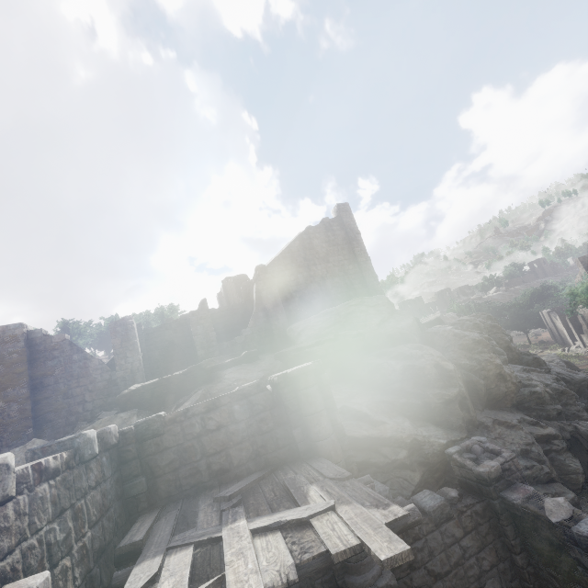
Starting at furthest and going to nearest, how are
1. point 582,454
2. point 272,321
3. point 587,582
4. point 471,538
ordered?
point 272,321 > point 582,454 > point 471,538 > point 587,582

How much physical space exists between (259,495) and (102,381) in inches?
616

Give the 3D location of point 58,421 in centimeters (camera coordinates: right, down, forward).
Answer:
(-1269, 685, 1583)

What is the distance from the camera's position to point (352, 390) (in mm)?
13852

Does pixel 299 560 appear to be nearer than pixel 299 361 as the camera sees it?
Yes

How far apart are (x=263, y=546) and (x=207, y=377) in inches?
532

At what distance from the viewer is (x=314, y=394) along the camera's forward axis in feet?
24.2

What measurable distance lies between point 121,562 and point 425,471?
1015cm

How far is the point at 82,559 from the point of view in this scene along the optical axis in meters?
4.05

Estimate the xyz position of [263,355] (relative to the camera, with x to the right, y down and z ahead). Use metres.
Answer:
(-2.06, 4.10, 19.72)

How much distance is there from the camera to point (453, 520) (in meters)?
7.82

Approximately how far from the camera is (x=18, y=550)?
299 centimetres

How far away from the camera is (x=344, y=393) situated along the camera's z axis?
13.4 meters

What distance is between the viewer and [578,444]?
14398 millimetres

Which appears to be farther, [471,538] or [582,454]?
[582,454]

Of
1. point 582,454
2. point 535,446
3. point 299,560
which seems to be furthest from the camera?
point 582,454

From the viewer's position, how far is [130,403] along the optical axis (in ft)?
46.8

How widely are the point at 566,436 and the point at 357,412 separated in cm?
1158

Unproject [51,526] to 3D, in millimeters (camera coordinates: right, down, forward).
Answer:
(-2946, 2835, 3578)

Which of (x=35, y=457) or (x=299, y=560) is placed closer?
(x=299, y=560)

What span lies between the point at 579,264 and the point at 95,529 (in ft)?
155

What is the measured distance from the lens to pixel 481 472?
26.6 ft

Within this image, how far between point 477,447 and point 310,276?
16.8 m
